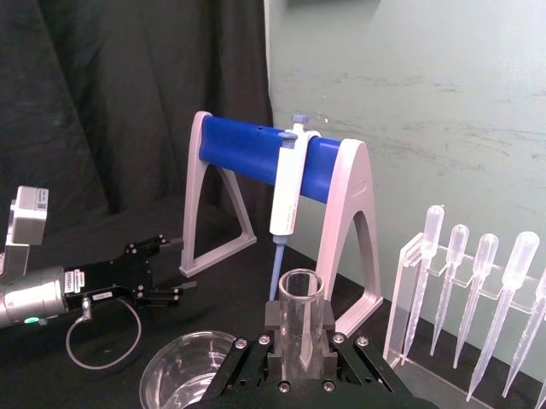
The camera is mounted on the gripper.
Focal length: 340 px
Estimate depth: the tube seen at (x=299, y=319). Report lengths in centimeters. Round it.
13 centimetres

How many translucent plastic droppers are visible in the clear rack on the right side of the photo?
Five droppers

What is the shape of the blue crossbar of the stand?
The blue crossbar is cylindrical.

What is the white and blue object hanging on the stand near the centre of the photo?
It is a micropipette.

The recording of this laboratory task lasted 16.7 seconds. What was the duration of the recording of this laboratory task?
The recording lasted 16.7 seconds.

